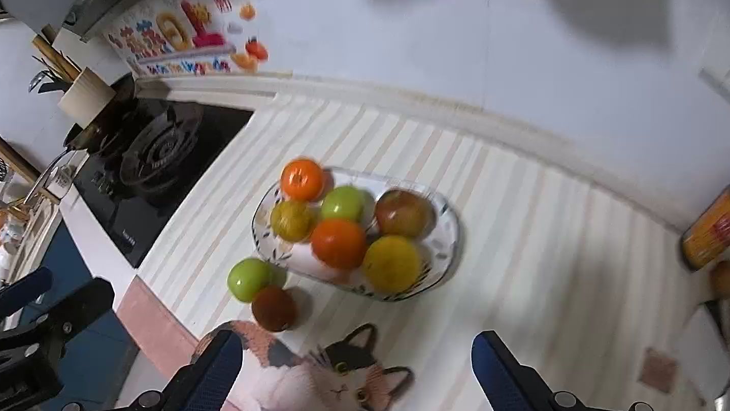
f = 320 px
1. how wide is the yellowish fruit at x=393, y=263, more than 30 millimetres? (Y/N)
Y
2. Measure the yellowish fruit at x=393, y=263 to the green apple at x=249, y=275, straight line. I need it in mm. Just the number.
176
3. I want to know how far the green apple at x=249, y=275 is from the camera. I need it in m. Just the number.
0.369
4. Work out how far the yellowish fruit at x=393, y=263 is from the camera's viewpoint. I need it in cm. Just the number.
31.9
